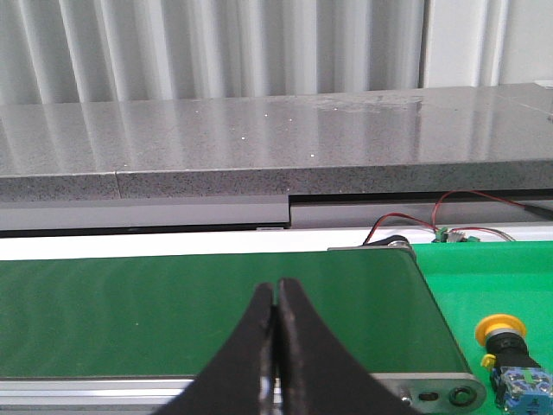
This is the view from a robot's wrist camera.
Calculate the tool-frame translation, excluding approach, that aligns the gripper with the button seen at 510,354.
Right: 172 mm and down: 151 mm.
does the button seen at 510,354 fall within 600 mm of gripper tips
Yep.
